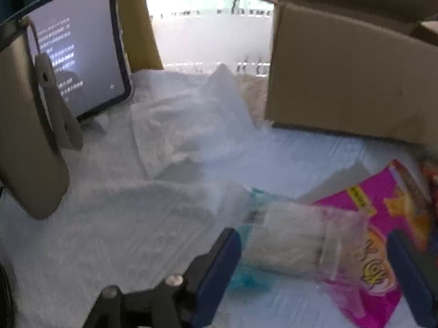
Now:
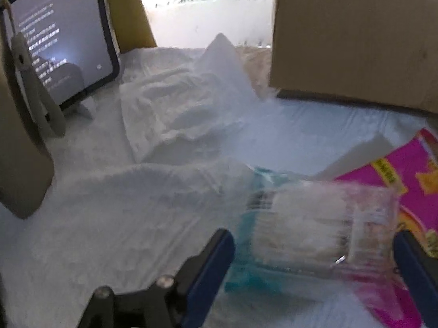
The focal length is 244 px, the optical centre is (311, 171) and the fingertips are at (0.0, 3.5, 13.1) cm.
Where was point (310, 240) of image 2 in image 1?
[293, 251]
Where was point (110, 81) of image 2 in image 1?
[122, 101]
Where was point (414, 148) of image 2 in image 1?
[385, 177]
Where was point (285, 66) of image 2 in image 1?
[279, 102]
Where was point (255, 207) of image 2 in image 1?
[250, 221]
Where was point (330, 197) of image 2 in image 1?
[310, 217]
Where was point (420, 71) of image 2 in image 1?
[397, 107]
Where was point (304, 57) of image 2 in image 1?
[295, 95]
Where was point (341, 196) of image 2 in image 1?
[320, 216]
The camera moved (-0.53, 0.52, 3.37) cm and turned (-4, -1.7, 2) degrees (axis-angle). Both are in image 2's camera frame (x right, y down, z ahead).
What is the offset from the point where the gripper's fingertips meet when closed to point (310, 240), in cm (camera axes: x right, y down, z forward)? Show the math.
Same point in image 1: (293, 251)
Lens distortion: small
Without the rotation = (293, 251) rotated by (4, 1.7, -2) degrees = (303, 233)
Parallax in x = 303 - 310 = -7 px, too small to triangulate
Estimated depth ≈ 10.6 cm
Right of the camera = (x - centre x) * depth / focal length = (310 - 311) * 10.6 / 244 = 0.0 cm
Down from the camera = (y - centre y) * depth / focal length = (240 - 171) * 10.6 / 244 = 3.0 cm
Offset = (right, down, depth) - fingertips = (0.0, 3.0, 10.6) - (0.0, 3.5, 13.1) = (0.0, -0.5, -2.5) cm
Between the fingers? yes
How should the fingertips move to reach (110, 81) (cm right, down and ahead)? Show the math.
Same point in image 1: (122, 101)
Lens distortion: too large to triangulate
Estimated depth ≈ 17.5 cm
Right of the camera ≈ -20.7 cm
Down from the camera ≈ -9.2 cm
Offset = (right, down, depth) - fingertips = (-20.7, -9.2, 17.5) - (0.0, 3.5, 13.1) = (-20.7, -12.7, 4.4) cm
Between the fingers? no
